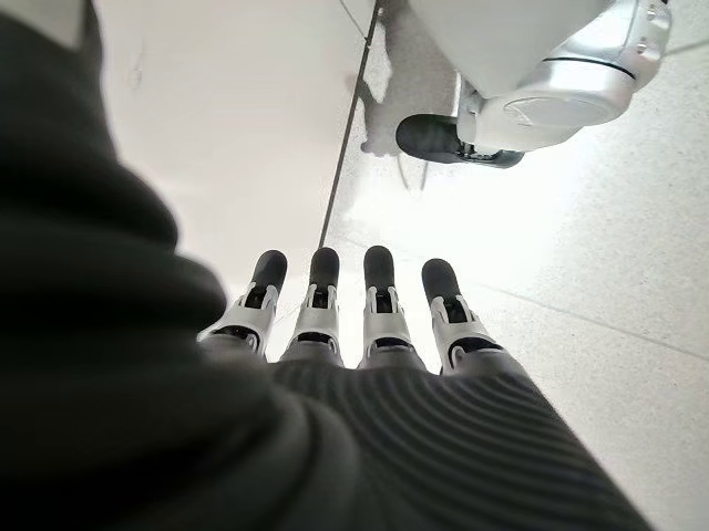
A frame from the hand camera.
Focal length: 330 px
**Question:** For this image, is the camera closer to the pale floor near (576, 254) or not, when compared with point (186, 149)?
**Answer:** nope

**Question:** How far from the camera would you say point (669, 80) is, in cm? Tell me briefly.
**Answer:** The range from the camera to point (669, 80) is 40.3 centimeters.

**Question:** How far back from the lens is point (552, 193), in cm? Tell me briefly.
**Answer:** Point (552, 193) sits 47.0 centimeters from the camera.

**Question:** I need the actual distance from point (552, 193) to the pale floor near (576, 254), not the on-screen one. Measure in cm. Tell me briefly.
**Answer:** Going straight from point (552, 193) to the pale floor near (576, 254) covers 9.8 centimeters.

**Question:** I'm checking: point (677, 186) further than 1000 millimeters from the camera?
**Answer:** nope

